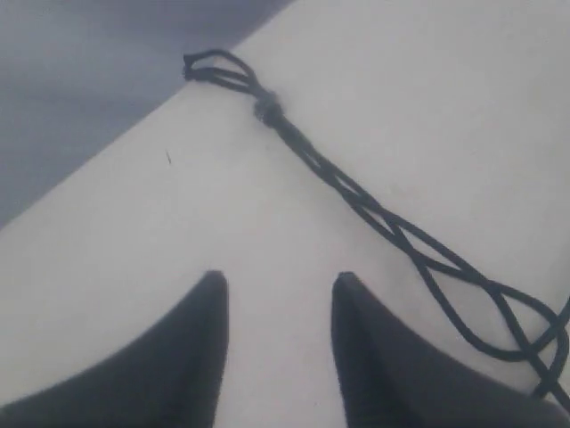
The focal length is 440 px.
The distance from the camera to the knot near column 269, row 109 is 466 millimetres.
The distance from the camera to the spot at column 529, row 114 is 385 millimetres.
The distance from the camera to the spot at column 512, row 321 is 312 millimetres.
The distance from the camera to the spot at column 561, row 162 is 356 millimetres.
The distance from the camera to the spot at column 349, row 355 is 97 millimetres.
